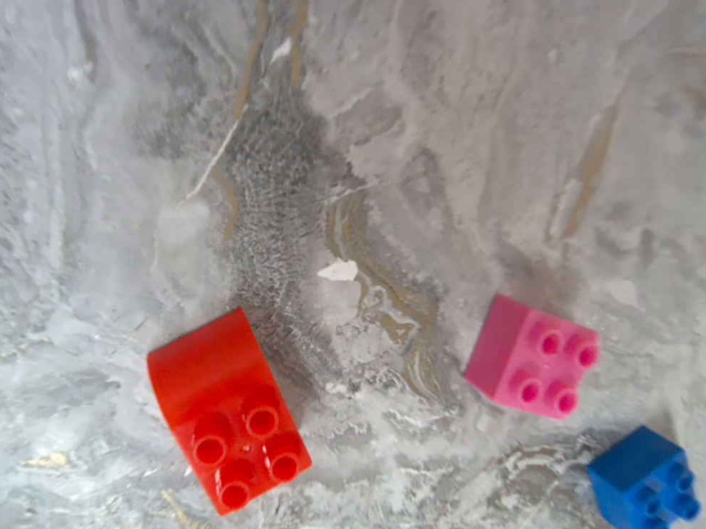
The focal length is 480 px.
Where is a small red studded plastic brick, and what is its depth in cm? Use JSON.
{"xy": [217, 389], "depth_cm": 13.2}
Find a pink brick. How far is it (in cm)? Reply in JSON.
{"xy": [532, 356], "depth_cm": 15.6}
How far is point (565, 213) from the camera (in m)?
0.17
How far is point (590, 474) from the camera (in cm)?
20.3
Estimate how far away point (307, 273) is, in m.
0.15
